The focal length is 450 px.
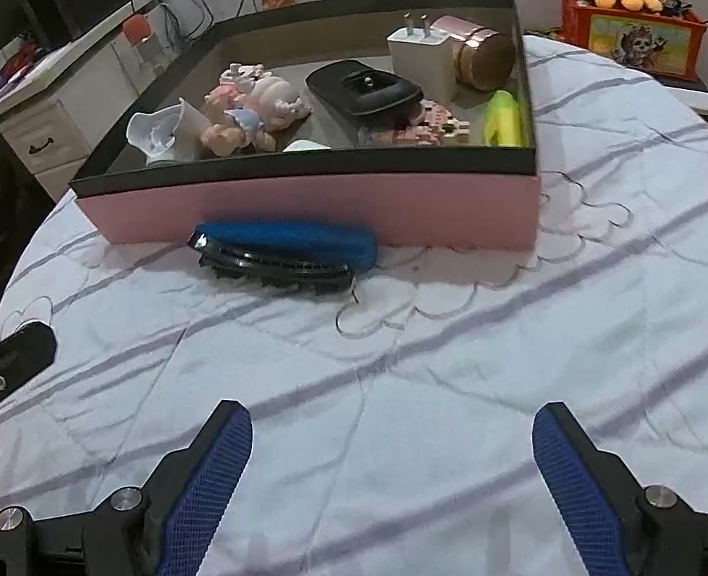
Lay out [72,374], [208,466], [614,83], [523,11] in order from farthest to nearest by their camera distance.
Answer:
[523,11] → [614,83] → [72,374] → [208,466]

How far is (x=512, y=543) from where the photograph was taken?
5.08 inches

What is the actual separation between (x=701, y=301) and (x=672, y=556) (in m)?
0.16

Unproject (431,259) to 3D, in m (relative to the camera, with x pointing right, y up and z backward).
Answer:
(0.037, 0.014, -0.213)

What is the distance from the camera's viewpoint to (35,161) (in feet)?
3.18

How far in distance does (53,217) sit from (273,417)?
0.30m

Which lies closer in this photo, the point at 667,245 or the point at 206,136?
the point at 667,245

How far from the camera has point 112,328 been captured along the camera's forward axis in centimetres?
23.6

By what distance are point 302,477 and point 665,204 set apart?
0.23 meters

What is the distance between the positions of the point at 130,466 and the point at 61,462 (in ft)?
0.17

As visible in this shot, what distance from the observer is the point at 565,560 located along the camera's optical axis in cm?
12.0

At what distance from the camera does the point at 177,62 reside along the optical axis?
1.077 ft

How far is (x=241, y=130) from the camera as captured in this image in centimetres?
26.4

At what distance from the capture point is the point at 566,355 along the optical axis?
0.545 feet

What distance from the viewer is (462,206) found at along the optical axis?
0.629ft

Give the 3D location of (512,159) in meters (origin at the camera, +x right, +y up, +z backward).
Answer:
(0.063, 0.052, -0.167)

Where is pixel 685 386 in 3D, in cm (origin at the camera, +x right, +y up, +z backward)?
(13.4, -4.0, -14.2)

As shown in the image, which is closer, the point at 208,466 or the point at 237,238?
the point at 208,466

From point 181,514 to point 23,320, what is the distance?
0.28 meters

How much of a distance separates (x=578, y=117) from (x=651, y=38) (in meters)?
0.80

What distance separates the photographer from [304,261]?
0.705 ft

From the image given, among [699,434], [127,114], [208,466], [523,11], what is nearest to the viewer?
[208,466]

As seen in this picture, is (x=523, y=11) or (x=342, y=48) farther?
(x=523, y=11)
